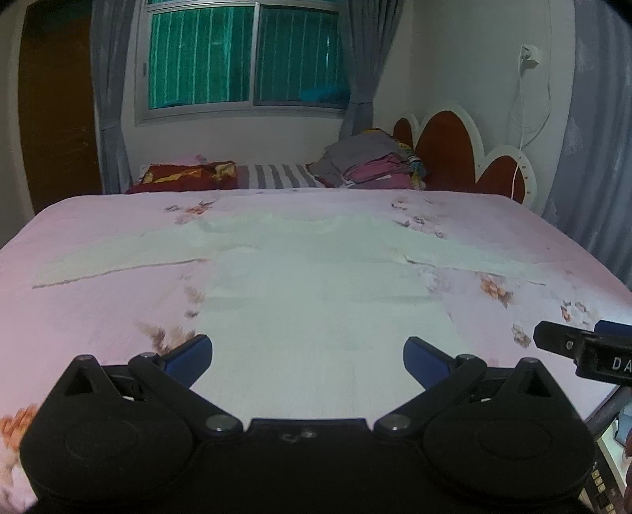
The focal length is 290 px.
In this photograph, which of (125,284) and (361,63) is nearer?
(125,284)

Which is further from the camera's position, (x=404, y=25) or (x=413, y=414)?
(x=404, y=25)

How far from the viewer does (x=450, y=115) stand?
142.5 cm

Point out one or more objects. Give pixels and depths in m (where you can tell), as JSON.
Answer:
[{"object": "dark red patterned pillow", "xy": [186, 176], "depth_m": 1.414}, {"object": "green-tinted window", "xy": [245, 55]}, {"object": "grey-and-white striped cloth", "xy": [277, 176], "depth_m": 1.831}]

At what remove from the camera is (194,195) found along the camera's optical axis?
74.5cm

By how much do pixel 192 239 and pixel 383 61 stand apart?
211.7cm

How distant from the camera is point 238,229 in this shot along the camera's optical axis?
589 mm

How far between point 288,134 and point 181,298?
1.914 meters

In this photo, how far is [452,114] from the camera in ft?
4.586

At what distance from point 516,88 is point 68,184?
2980 mm

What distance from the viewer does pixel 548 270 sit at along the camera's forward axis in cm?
55.0

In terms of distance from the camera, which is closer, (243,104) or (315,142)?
(243,104)

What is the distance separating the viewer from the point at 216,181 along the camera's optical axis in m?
1.382

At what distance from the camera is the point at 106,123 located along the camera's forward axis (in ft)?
4.765

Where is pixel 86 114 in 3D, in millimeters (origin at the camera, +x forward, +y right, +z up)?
(1423, -1620, 1110)

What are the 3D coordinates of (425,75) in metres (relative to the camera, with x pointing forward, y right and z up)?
(1.659, 0.837, 1.394)

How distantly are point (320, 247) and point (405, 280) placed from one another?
0.171 meters

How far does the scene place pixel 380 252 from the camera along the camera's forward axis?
1.823ft
